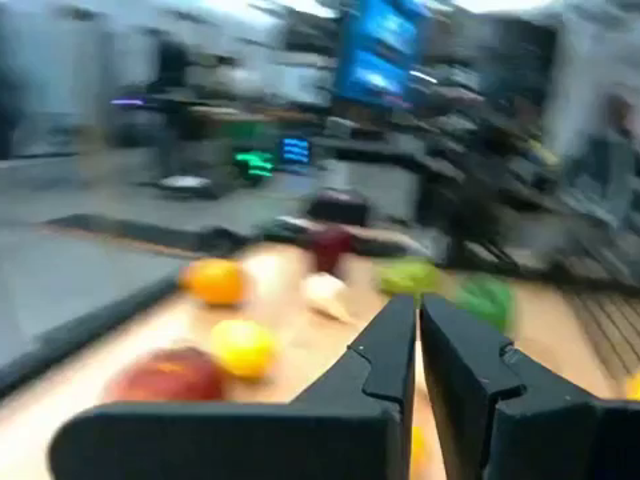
Does reaching the yellow lemon at pixel 242,339 mean moving the hand left or right? Format: JSON Answer: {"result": "left"}
depth from camera for the yellow lemon at pixel 242,339
(Unit: cm) Format: JSON Answer: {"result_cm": 41.3}
